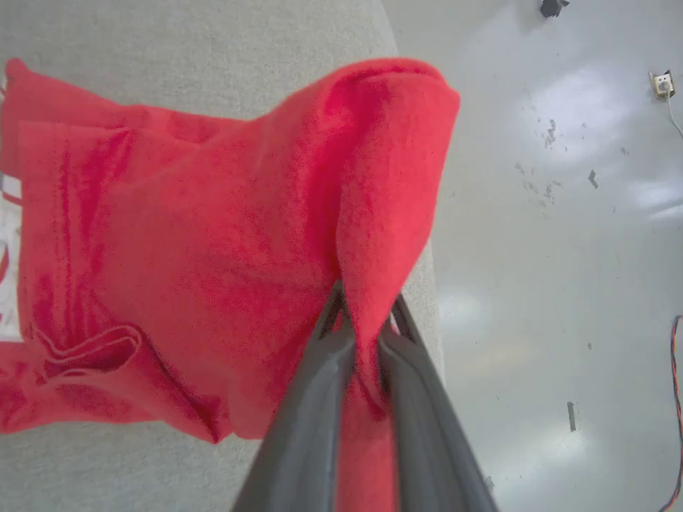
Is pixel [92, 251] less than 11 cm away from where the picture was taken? No
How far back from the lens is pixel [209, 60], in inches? 8.8 in
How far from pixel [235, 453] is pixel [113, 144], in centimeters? 17.9 cm
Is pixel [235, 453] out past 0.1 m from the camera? Yes
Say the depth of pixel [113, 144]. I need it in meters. 0.168 m
